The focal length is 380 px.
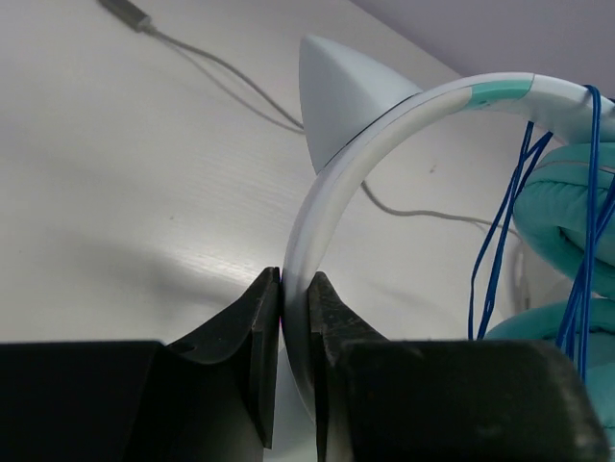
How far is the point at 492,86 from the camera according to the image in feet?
0.405

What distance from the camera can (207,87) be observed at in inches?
12.91

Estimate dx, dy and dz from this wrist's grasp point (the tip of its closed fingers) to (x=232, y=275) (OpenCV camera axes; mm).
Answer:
(-54, 14, 140)

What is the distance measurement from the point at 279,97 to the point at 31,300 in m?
0.262

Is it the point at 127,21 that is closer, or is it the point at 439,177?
the point at 127,21

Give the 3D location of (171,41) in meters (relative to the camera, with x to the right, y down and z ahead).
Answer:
(-0.120, -0.168, 0.322)

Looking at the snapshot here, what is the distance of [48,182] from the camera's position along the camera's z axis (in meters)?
0.247

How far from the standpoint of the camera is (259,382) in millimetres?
85

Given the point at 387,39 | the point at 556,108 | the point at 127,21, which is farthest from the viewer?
the point at 387,39

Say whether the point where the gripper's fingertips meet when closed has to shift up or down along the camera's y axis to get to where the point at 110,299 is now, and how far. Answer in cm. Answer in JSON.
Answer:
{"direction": "down", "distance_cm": 2.5}

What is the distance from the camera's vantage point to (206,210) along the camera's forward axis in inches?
11.60

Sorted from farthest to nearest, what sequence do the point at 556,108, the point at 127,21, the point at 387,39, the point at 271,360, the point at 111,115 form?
1. the point at 387,39
2. the point at 127,21
3. the point at 111,115
4. the point at 556,108
5. the point at 271,360

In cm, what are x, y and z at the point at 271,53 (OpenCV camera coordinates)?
(-3.9, -18.4, 37.7)

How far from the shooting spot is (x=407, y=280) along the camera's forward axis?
37.6 centimetres

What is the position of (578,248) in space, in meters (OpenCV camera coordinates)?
(0.111, 0.005, 0.153)

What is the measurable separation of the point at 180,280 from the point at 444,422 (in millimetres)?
262

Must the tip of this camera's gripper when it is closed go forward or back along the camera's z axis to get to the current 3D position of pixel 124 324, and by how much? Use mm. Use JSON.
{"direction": "forward", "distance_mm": 95}

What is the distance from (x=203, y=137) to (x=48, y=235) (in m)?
0.135

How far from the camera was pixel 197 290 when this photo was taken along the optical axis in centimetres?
27.4

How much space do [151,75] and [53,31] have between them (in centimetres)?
7.0

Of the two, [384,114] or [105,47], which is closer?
[384,114]

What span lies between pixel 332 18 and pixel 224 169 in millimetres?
258

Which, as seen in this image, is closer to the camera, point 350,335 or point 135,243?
point 350,335

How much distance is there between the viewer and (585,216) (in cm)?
13.4

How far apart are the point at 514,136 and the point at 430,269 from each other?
12.36 inches

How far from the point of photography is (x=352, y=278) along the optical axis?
34.4 centimetres

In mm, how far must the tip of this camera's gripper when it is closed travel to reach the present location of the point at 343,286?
192
